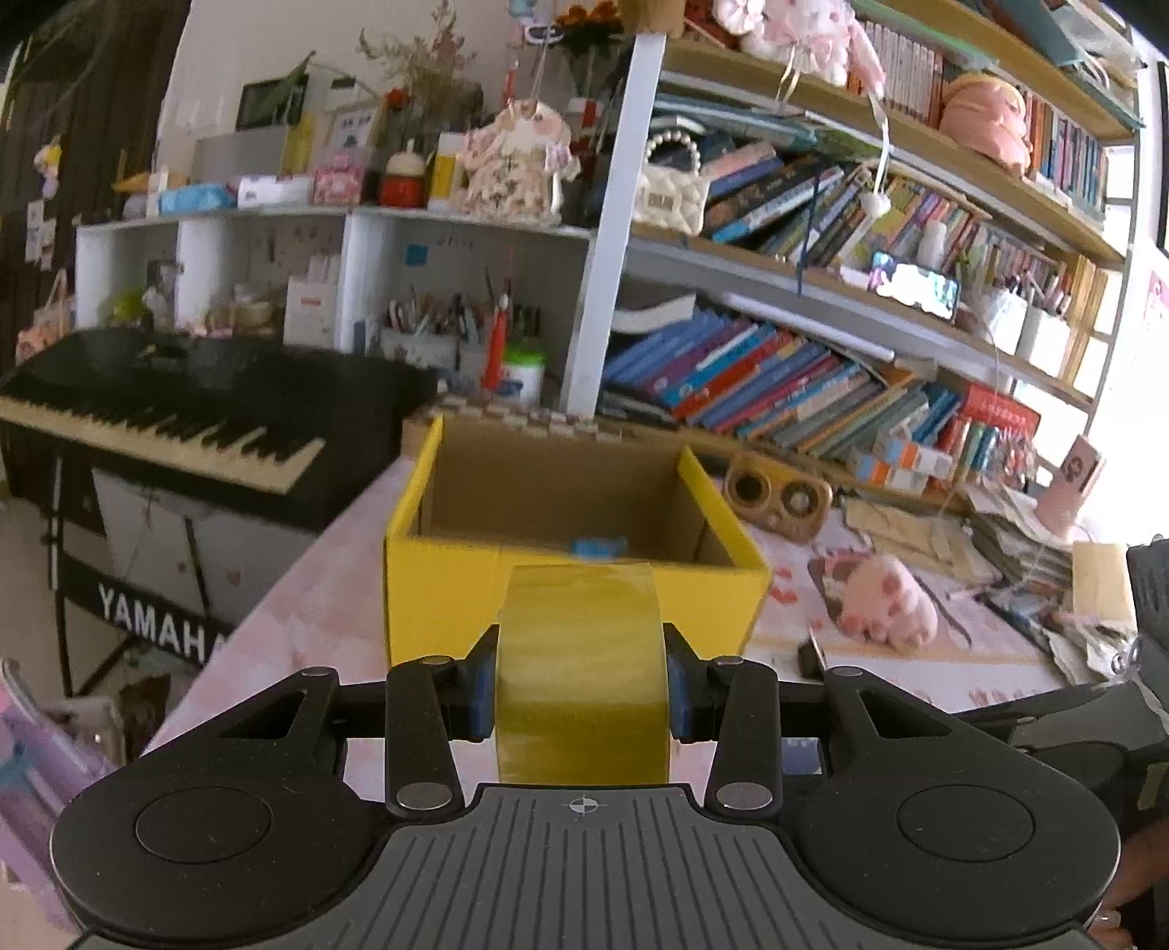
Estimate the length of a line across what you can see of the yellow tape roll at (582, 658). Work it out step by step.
Real size ≈ 3.6 cm
Edges: (496, 674), (666, 674)
Apparent size = 666 − 496 = 170 px
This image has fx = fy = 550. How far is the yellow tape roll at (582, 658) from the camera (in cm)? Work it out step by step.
Distance from the camera = focal length × real size ÷ apparent size = 550 × 3.6 ÷ 170 = 11.6 cm
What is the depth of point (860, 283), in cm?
67.9
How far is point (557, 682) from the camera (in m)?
0.110
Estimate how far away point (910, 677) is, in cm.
43.7
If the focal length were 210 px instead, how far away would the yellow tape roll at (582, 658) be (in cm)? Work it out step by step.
Distance from the camera = focal length × real size ÷ apparent size = 210 × 3.6 ÷ 170 = 4.4 cm
